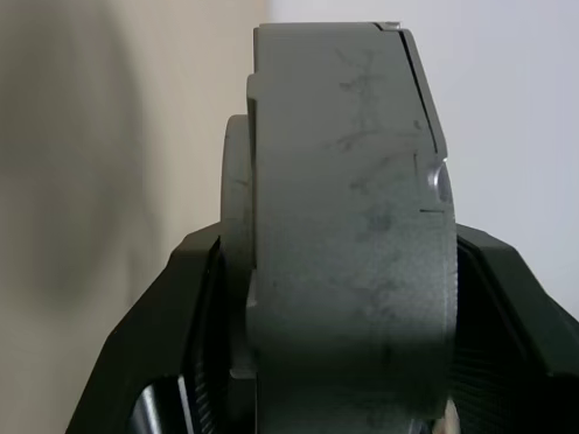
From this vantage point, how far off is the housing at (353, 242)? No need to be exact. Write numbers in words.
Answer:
seven centimetres
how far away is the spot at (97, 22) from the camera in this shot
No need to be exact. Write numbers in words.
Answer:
sixteen centimetres
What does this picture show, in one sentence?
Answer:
It shows a close-up of a worn grey object between black gripper parts, against a blurred beige and pale background.
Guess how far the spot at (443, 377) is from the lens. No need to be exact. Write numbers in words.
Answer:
seven centimetres
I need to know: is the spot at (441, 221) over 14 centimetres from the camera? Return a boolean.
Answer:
false
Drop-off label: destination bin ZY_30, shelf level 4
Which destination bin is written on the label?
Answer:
ZY_30
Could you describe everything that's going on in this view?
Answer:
A scuffed, dull grey object with rounded edges and a few slots and seams stands upright in the middle of the view, very close to the camera. Black gripper parts show on both sides of it near the bottom. Behind it is a blurry background, beige with a darker shadow on the left and pale bluish white on the right.
